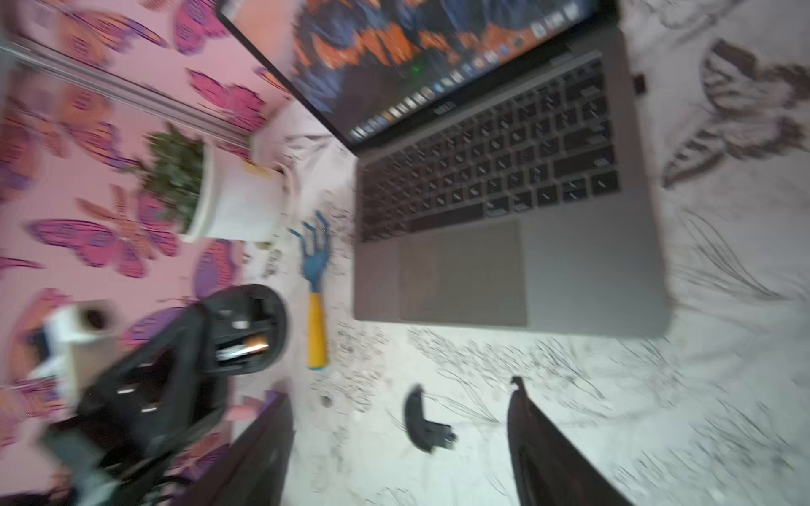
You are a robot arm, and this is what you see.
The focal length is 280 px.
Operator: How far do I need to slide sideways to line up with the small dark stub near [639, 83], in centimetres? Just the number. Positive means right.
Robot: +16.9
Operator: Which direction and how far sideways to align the fingertips with the wireless mouse near [245, 328], in centimetres? Just the number. Count right as positive.
Robot: -11.0
Operator: Along the line the hand is pointing, how far ahead of the fingertips does the wireless mouse near [245, 328] lie, in centimetres? Just the number.
Robot: 9.4
Operator: How much more must the gripper move forward for its fingers to be level with the small dark stub near [639, 83], in centimetres? Just the number.
Robot: 16.7
